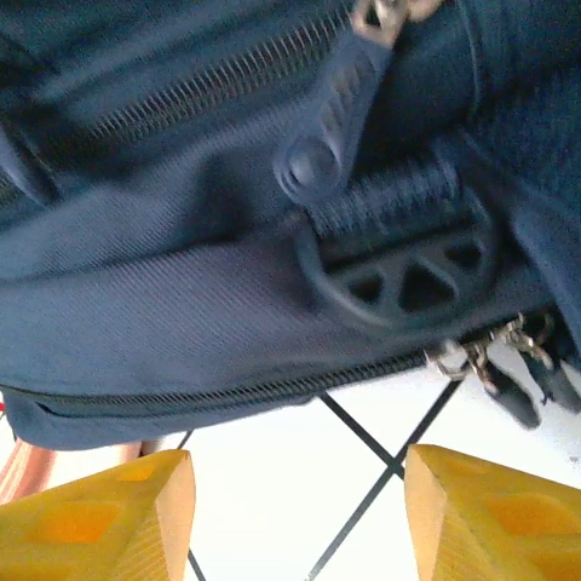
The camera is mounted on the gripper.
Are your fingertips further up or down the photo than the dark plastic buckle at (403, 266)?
In the photo, the fingertips appear further down.
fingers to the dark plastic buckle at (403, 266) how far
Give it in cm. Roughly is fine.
I estimate 4 cm.
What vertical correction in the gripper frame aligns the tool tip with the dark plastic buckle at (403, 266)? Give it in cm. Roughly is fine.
It's 4 cm up.
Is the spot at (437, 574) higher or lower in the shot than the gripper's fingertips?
In the shot, the spot at (437, 574) appears lower than the gripper's fingertips.
